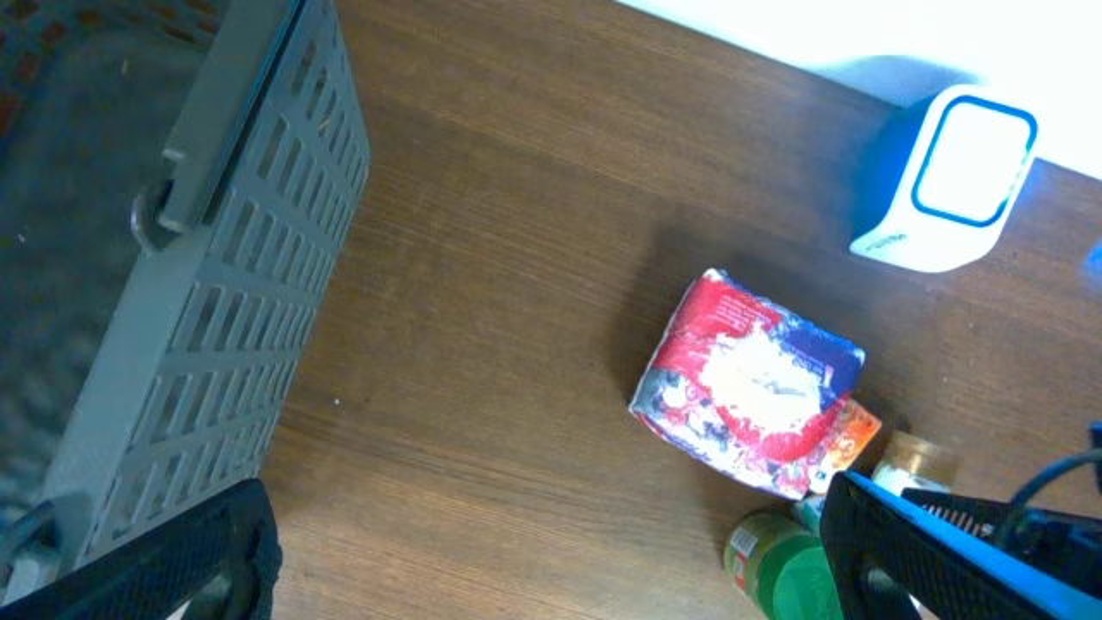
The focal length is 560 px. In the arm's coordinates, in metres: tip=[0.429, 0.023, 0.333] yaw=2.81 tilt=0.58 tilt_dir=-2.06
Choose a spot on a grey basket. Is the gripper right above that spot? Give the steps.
Grey basket: at (204, 166)
Going straight down, the gripper lands at: (507, 404)
Gap right in the picture ~ -0.105 m
Gap up in the picture ~ 0.088 m
Picture right, in the arm's axes = (cos(yaw), sin(yaw)) = (cos(2.81), sin(2.81)) = (-0.946, 0.326)
Picture up, in the arm's axes = (-sin(yaw), cos(yaw)) = (-0.326, -0.946)
Move = gap right * picture right + gap up * picture up = -0.105 * (-0.946, 0.326) + 0.088 * (-0.326, -0.946) = (0.071, -0.117) m
Target = tip + move = (0.429, 0.023) + (0.071, -0.117) = (0.500, -0.094) m
Length of the move = sqrt(0.071**2 + (-0.117)**2) = 0.137 m
Lined up (within 0.02 m)? 0.137 >= 0.02, so no
